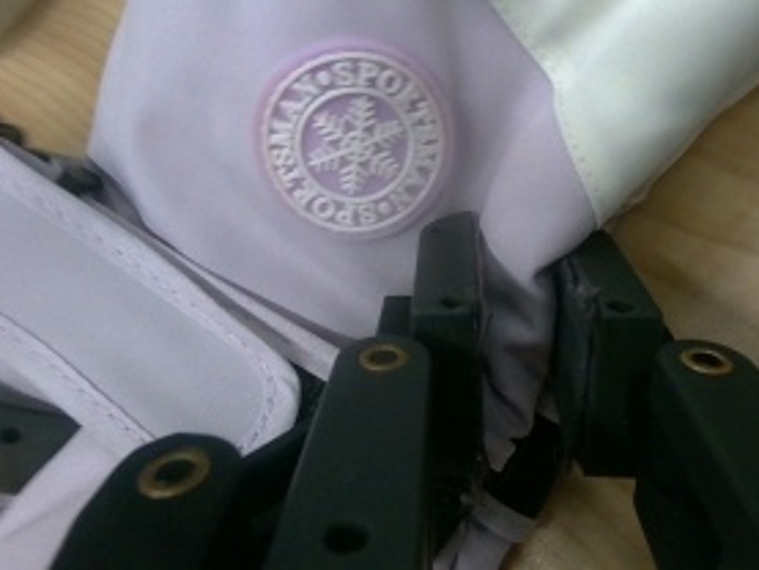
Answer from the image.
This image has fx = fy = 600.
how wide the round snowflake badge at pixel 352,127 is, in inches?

Somewhere near 1.1in.

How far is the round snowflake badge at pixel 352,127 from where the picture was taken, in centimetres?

About 8.9cm from the camera.

